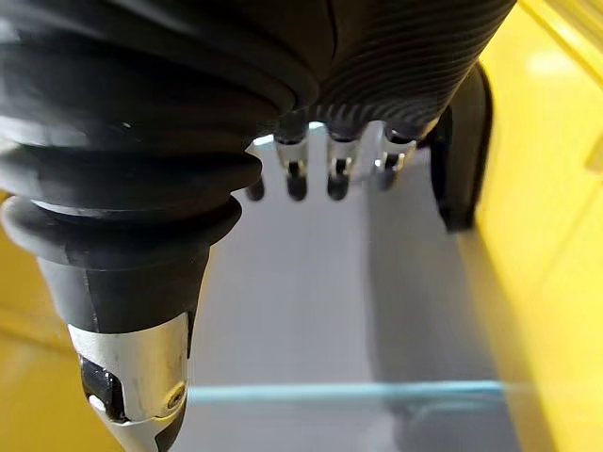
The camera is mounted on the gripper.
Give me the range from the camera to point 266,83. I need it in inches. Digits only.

2.3

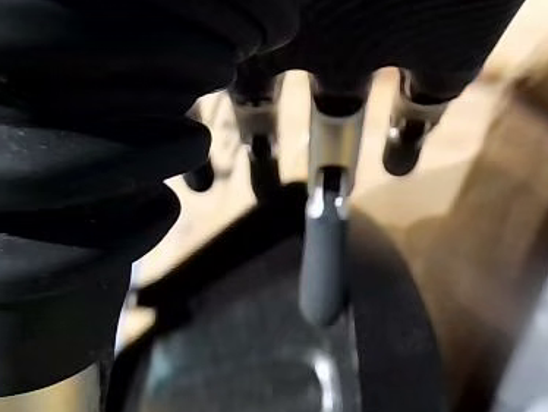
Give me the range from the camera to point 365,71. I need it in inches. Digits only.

3.9

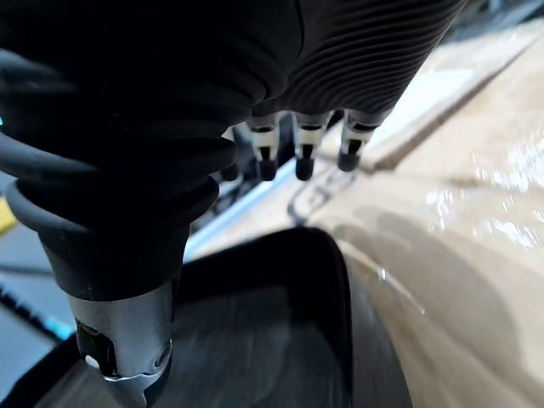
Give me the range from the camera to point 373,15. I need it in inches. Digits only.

2.3

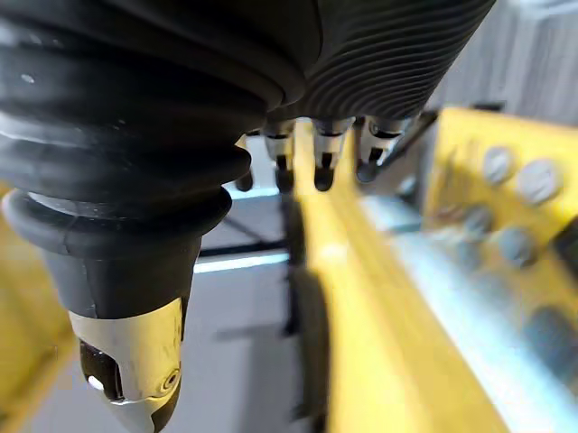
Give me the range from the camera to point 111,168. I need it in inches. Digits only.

1.9

